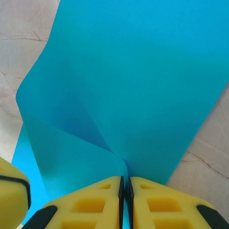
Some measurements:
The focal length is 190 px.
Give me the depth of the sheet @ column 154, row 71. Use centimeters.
Around 8.2 cm
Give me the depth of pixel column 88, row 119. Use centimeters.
Around 10.1 cm
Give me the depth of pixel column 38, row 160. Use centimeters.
Around 12.2 cm
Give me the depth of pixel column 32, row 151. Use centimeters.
Around 12.6 cm
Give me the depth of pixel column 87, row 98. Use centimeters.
Around 10.0 cm
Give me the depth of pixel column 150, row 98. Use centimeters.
Around 8.4 cm
